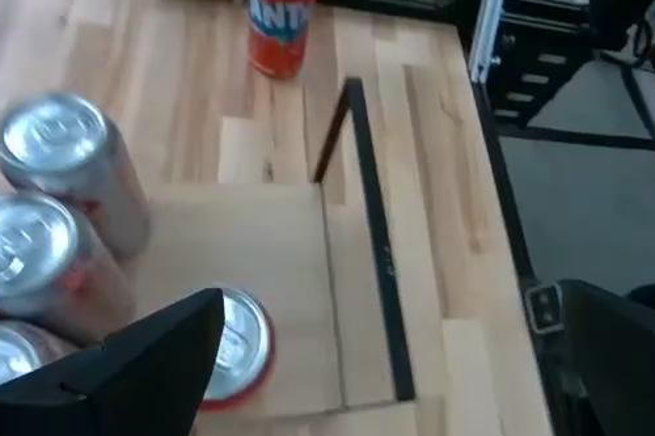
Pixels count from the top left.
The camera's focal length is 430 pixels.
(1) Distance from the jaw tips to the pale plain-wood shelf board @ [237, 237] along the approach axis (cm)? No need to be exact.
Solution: approximately 24 cm
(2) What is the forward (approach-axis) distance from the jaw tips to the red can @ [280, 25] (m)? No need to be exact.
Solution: approximately 0.38 m
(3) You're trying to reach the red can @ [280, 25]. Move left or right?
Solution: left
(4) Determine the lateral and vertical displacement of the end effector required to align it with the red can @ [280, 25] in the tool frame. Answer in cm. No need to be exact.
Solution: left by 7 cm; up by 11 cm
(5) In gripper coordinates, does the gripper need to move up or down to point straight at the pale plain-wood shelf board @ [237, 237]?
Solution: down
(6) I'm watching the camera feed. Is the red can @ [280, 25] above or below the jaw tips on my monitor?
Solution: above
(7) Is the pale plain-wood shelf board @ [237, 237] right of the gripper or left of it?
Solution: left
